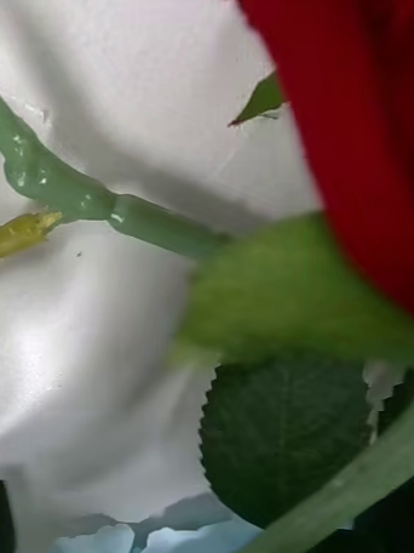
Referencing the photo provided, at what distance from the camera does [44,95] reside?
0.193 ft

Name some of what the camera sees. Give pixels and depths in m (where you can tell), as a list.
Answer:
- green stem (69,189): 0.063 m
- red bloom (373,112)

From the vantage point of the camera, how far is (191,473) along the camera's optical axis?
110 mm

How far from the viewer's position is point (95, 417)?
0.097m

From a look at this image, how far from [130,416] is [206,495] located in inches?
1.32

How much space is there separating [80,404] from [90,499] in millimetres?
34

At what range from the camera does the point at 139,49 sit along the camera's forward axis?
0.056m

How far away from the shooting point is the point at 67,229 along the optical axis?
0.070m

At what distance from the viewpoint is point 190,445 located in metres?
0.104

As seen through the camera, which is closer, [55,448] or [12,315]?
[12,315]

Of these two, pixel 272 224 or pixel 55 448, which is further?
pixel 55 448

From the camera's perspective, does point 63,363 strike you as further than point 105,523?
No

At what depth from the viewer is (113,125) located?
62 mm

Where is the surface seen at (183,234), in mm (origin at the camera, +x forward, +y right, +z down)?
(70, -4, -6)

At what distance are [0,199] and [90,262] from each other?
0.054ft

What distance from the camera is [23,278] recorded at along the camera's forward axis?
7.5cm

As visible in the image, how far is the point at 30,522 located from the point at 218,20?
4.76 inches

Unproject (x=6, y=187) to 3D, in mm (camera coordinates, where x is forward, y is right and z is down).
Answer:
(66, -29, -13)
